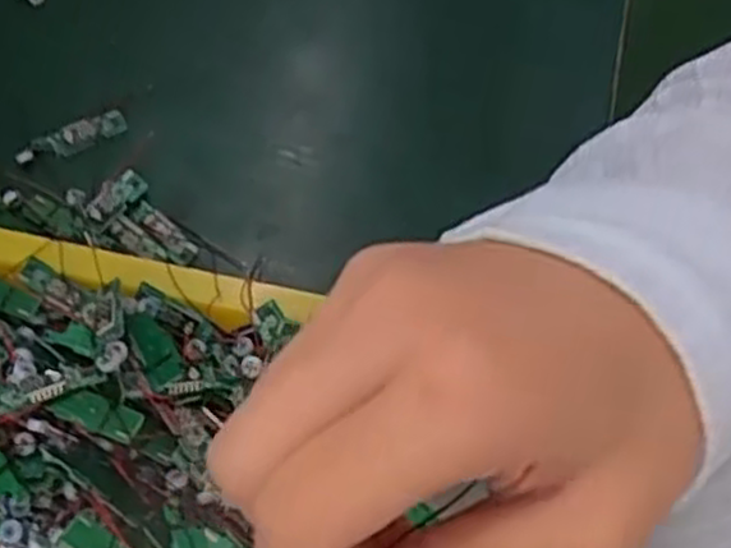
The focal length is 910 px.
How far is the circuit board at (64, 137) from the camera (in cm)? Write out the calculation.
Opposite edges: (17, 163), (124, 115)
Real size ≈ 5.4 cm
Apparent size = √((124 - 17)² + (163 - 115)²) = 117 px
Depth = focal length × real size / apparent size = 910 × 5.4 / 117 = 42.0 cm
